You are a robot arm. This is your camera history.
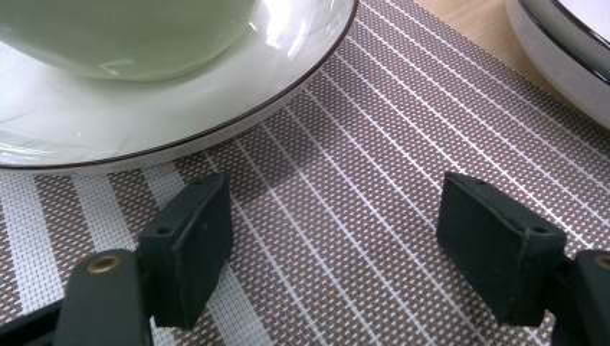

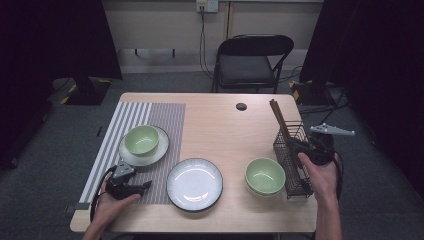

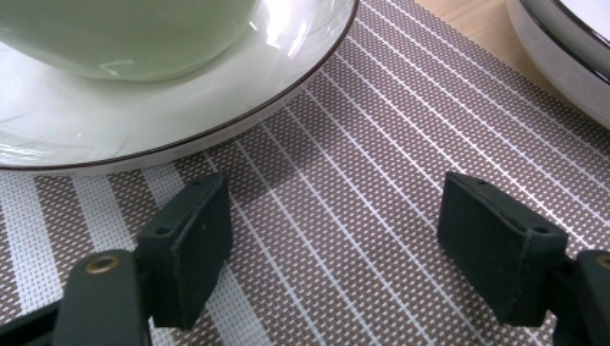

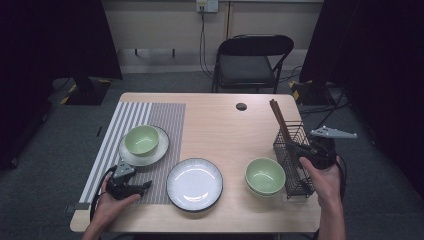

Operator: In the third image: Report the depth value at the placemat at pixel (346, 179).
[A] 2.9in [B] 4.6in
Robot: [B] 4.6in
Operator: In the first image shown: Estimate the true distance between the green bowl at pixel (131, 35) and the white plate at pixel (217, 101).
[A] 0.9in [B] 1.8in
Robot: [B] 1.8in
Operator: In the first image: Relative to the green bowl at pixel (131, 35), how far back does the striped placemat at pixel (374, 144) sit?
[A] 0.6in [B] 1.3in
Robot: [B] 1.3in
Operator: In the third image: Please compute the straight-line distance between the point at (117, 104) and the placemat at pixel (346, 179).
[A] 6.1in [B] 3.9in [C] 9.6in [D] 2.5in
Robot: [B] 3.9in
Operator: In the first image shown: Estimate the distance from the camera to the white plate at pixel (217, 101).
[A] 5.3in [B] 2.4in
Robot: [A] 5.3in
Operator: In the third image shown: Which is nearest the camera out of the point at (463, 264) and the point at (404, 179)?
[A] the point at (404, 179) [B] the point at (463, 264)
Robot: [B] the point at (463, 264)
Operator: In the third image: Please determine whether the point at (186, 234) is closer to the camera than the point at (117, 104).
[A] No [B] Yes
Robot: [B] Yes
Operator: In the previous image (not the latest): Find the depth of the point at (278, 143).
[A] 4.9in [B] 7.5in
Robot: [A] 4.9in
